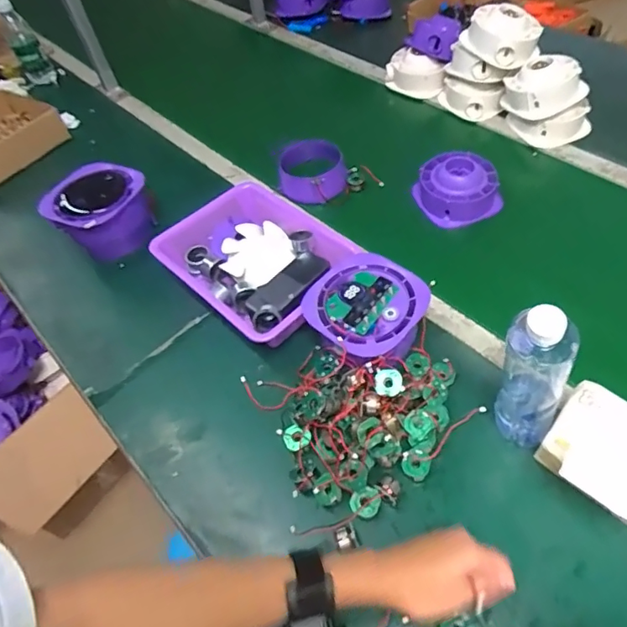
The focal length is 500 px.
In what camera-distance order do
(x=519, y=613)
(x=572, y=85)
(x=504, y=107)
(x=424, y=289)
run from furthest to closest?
(x=504, y=107) → (x=572, y=85) → (x=424, y=289) → (x=519, y=613)

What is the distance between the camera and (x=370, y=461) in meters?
0.589

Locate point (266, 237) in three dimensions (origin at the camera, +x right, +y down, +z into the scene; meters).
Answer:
(-0.072, -0.123, 0.806)

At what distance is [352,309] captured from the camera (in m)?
0.623

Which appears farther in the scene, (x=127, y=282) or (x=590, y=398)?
(x=127, y=282)

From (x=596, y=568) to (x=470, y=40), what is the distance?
2.889 feet

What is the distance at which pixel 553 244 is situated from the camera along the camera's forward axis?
960 millimetres

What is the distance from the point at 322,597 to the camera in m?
0.407

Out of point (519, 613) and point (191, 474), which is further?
point (191, 474)

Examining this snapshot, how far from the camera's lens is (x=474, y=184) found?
79.7 centimetres

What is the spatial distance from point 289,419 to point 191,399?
0.529 ft

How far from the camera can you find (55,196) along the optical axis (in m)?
0.834

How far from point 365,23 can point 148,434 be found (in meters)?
1.115

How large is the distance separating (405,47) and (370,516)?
0.944 m

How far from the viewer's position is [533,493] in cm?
56.7

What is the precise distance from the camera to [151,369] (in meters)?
0.753

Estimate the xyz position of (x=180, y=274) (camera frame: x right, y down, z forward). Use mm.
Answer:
(-199, -63, 797)

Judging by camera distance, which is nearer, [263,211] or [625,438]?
[625,438]

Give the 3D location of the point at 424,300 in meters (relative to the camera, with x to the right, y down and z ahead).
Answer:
(0.140, -0.018, 0.621)

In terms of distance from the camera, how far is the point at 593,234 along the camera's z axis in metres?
0.921

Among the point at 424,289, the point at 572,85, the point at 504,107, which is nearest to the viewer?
the point at 424,289

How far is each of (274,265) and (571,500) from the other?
0.488m

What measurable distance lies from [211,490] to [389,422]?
0.727 feet
